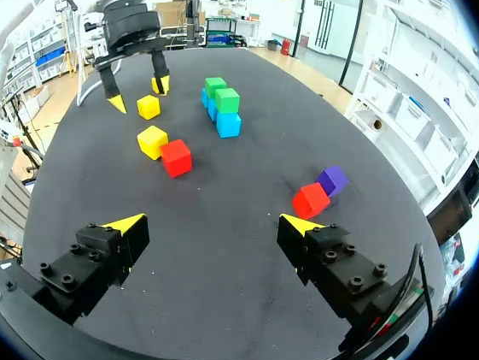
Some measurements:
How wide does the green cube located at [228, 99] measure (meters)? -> roughly 0.033 meters
